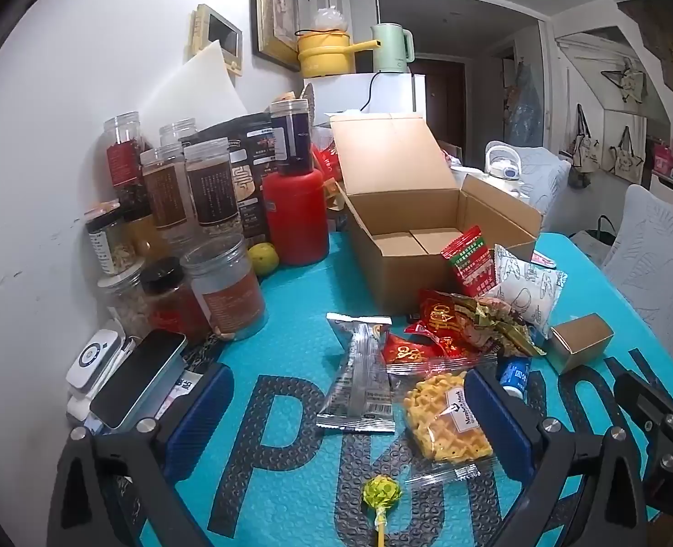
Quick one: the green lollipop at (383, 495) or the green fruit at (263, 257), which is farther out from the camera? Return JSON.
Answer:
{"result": "green fruit"}
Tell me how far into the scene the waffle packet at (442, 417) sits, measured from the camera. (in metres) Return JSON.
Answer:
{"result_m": 0.182}
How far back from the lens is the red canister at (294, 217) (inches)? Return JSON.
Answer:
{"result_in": 16.9}
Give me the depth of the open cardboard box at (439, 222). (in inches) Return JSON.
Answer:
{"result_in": 21.3}
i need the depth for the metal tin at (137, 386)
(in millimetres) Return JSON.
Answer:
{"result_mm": 214}
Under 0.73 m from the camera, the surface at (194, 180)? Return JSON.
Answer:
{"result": true}
